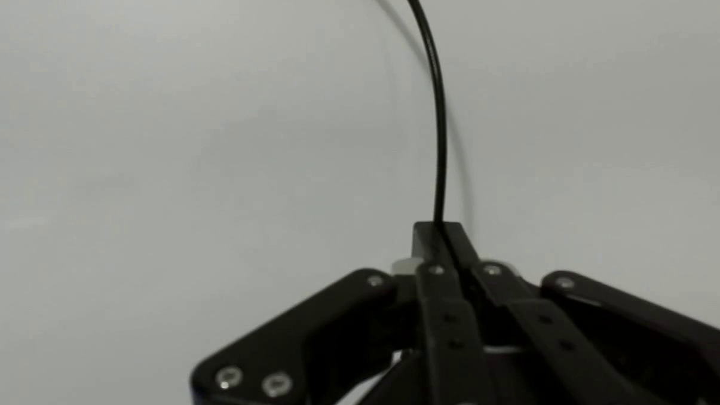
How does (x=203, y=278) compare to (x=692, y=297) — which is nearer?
(x=203, y=278)

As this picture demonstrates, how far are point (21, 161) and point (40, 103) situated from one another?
0.028 metres

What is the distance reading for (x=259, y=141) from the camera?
0.676 feet

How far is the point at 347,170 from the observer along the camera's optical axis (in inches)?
8.35

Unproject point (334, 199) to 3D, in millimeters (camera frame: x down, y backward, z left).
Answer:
(-1, -214, 12)

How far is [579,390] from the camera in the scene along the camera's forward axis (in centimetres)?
7.4

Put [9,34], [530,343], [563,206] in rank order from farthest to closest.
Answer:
1. [563,206]
2. [9,34]
3. [530,343]

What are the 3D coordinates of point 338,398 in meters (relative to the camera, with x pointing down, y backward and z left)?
(0.049, -0.110, 0.005)

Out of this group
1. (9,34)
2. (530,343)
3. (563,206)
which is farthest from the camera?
(563,206)

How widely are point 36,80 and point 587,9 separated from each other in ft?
0.837

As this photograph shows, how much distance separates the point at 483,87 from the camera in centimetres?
21.3

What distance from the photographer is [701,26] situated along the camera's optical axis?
220mm

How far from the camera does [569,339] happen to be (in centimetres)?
9.0

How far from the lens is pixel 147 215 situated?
206 millimetres

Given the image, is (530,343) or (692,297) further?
(692,297)

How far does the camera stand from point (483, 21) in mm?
208

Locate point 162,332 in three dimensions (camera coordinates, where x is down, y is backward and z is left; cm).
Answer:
(6.4, -21.5, 9.6)

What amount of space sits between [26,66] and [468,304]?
0.681 ft

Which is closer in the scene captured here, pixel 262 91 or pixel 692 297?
pixel 262 91

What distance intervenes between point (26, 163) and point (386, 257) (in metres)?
0.170

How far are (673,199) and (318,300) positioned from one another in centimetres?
21.8

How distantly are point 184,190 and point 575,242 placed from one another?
199 millimetres

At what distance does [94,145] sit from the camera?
19.8 cm
